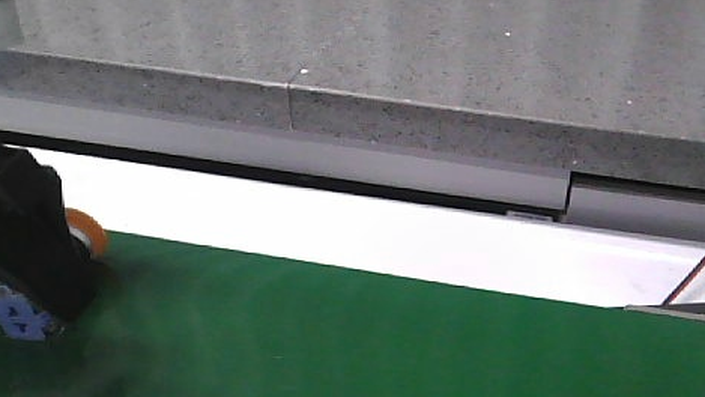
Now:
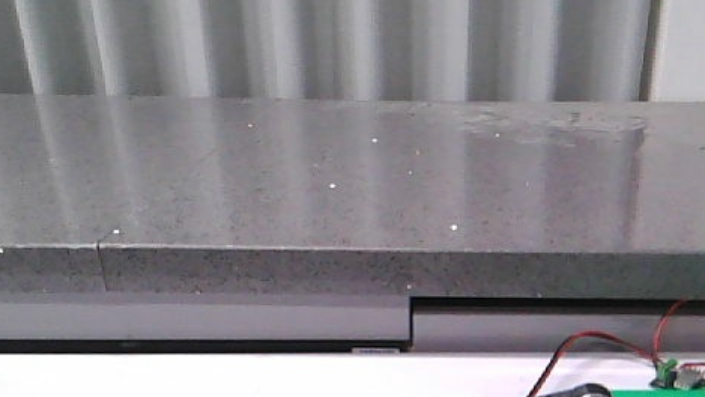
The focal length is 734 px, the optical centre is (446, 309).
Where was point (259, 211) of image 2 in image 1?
[435, 60]
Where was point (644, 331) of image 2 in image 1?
out of view
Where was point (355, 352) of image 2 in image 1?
[510, 216]
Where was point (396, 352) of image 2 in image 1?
[549, 221]
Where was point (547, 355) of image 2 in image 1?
[702, 246]
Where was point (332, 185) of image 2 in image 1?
[508, 33]
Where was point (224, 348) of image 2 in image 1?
[390, 194]
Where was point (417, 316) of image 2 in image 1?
[575, 189]
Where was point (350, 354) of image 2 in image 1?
[505, 217]
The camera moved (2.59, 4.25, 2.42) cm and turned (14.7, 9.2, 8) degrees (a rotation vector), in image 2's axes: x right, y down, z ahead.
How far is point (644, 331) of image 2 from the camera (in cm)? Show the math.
Match in image 1: out of view, so can't triangulate
Depth by eye: about 54.0 cm
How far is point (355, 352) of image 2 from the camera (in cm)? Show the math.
Match in image 1: (510, 216)
Lens distortion: small
Corrected for the turn = (510, 216) rotated by (-14.7, -9.2, -8) degrees = (391, 405)
Shift in y = 405 - 352 = 53 px
Pixels from centre = 405 - 309 = 96 px
Depth = (focal length * move down - pixels from centre * move ahead) / shift = (734 * 4.25 - 96 * 2.42) / 53 = (3119.5 - 232.32) / 53 = 2887.18 / 53 = 54.5 cm
